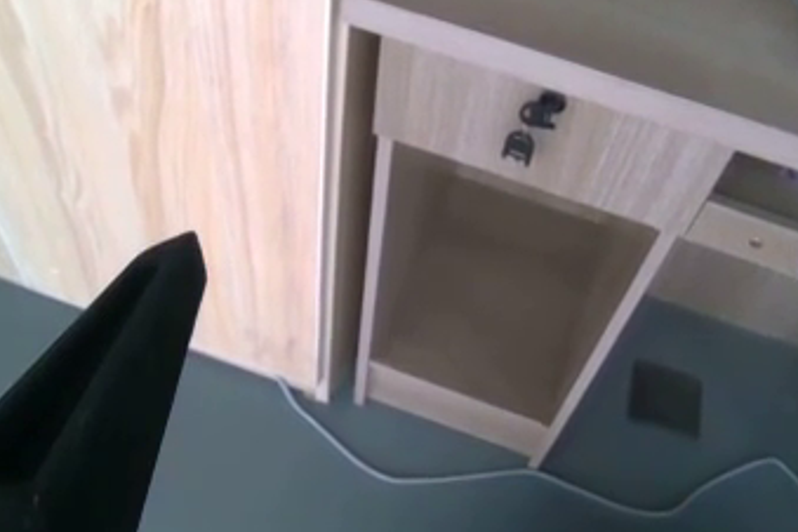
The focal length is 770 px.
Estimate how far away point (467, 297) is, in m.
1.08
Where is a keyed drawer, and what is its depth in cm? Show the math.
Location: (603, 163)
Edges: (380, 85), (683, 186)
Apparent size = √((683 − 380)² + (186 − 85)²) = 319 px
Physical size ≈ 26.1 cm
Distance from the camera = focal length × physical size / apparent size = 770 × 26.1 / 319 = 63.0 cm
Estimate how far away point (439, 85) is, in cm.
61.4
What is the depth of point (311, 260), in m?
0.82
